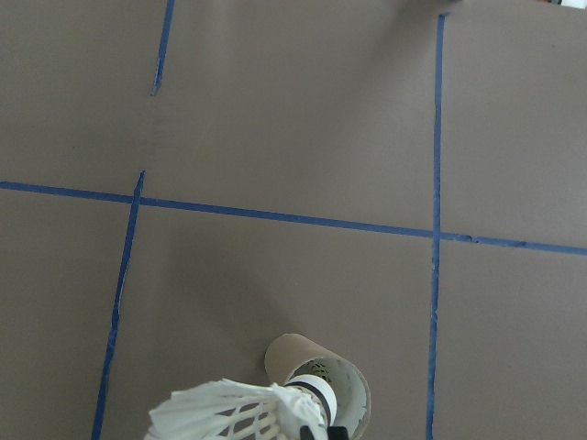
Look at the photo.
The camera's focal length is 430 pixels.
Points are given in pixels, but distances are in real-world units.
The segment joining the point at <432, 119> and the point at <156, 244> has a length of 41.1 cm.
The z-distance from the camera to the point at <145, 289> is 52.8 cm.
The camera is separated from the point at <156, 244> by 53.8 cm.
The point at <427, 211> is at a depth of 58.4 cm.
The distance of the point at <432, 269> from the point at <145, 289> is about 36.7 cm.
